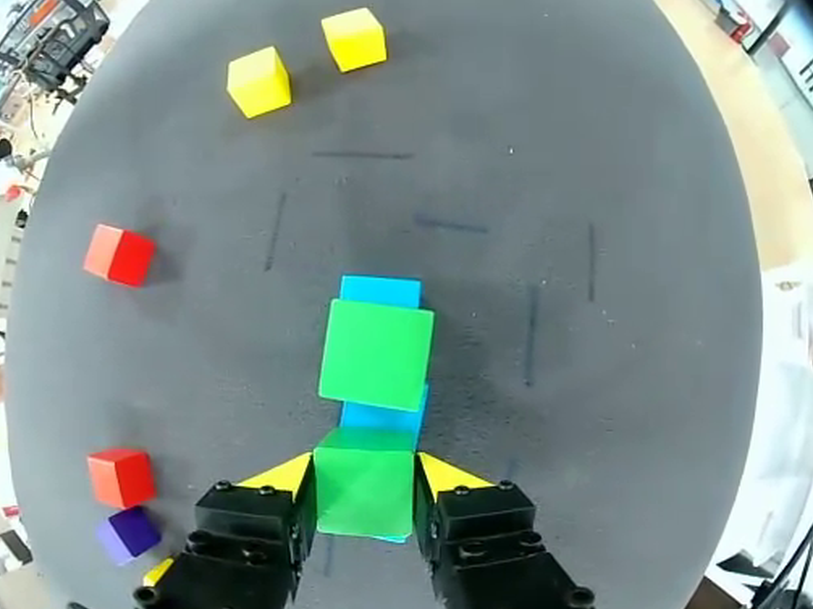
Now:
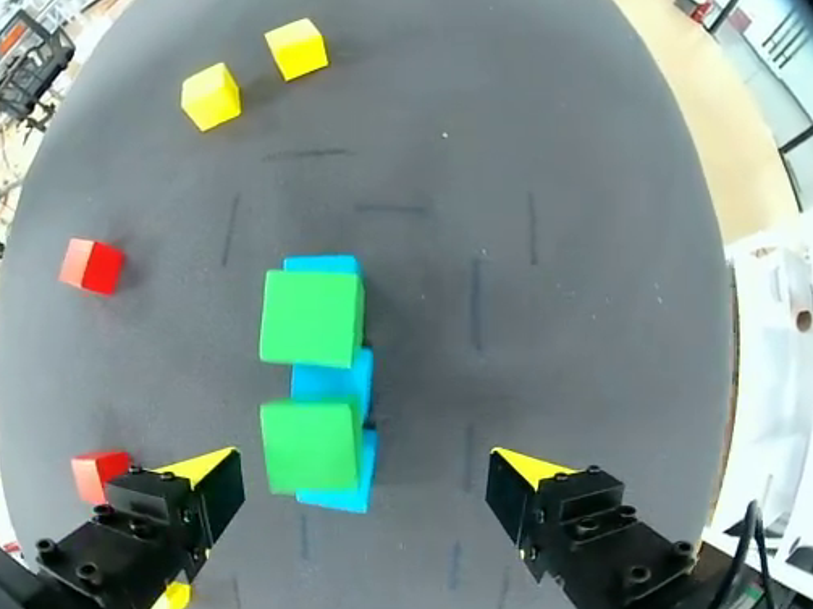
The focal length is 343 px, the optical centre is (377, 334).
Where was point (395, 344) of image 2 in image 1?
[446, 370]
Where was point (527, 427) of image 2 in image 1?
[568, 462]
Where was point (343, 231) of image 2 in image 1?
[400, 244]
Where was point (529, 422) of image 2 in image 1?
[568, 456]
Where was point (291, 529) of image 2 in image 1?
[319, 544]
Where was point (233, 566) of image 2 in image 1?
hidden
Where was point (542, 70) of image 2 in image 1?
[605, 89]
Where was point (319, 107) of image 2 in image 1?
[376, 105]
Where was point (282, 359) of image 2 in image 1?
[341, 397]
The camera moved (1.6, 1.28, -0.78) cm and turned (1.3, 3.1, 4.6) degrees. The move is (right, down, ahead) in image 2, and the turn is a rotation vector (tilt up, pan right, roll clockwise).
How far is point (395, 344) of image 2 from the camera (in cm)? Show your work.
Same point in image 1: (446, 370)
Lens distortion: small
With the camera's turn undone = (446, 370) rotated by (-1.3, -3.1, -4.6) degrees = (430, 373)
Parallax in x = 430 - 395 = 35 px
Pixels from centre = 430 - 377 = 53 px
Depth = (focal length * move right - pixels from centre * move ahead) / parallax = (343 * 1.6 - 53 * (-0.78)) / 35 = (548.8 - (-41.34)) / 35 = 590.14 / 35 = 16.9 cm
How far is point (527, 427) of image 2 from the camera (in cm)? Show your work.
Same point in image 1: (568, 462)
Lens distortion: too large to triangulate
Depth by eye ~ 15.3 cm
